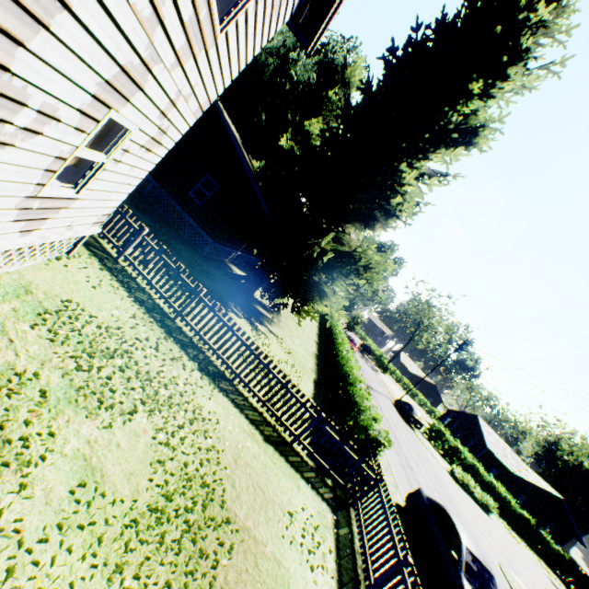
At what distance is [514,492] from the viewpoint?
37500 millimetres

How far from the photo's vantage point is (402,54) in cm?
1593

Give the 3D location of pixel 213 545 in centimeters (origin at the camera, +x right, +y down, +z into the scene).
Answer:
(-121, 377, 443)

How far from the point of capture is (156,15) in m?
3.27

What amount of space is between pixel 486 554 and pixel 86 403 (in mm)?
21828

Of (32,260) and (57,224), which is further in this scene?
(32,260)

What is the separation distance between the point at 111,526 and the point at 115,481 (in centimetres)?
55

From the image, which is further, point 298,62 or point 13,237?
point 298,62

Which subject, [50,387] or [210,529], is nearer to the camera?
[50,387]

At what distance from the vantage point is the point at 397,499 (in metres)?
11.6

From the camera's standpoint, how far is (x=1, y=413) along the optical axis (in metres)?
3.59

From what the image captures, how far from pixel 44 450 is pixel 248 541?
11.3 ft

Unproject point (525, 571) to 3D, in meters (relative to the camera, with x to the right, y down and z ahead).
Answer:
(16.18, 19.48, 20.67)

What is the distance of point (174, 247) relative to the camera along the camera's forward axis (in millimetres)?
14047

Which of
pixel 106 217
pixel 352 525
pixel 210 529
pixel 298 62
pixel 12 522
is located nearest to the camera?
pixel 12 522

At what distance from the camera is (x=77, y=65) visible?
295 centimetres

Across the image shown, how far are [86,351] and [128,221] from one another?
493cm

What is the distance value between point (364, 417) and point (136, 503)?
817cm

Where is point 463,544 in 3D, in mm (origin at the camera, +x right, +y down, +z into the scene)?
(5009, 7411, 8734)

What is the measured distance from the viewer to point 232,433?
6797 mm

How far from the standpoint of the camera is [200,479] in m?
5.05

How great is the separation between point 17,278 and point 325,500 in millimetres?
8503

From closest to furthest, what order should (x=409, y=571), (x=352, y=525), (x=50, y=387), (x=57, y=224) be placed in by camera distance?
1. (x=50, y=387)
2. (x=57, y=224)
3. (x=409, y=571)
4. (x=352, y=525)
